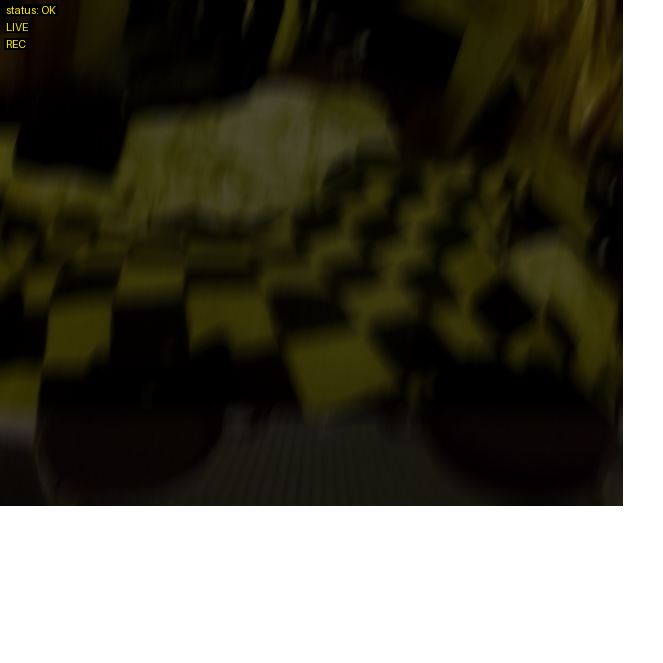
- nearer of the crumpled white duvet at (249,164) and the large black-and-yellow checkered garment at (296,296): The large black-and-yellow checkered garment
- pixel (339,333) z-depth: 16.7 cm
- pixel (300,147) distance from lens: 59.7 cm
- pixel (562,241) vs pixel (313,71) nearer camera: Pixel (562,241)
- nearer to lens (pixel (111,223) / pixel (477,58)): Pixel (111,223)
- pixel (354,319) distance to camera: 17.8 cm
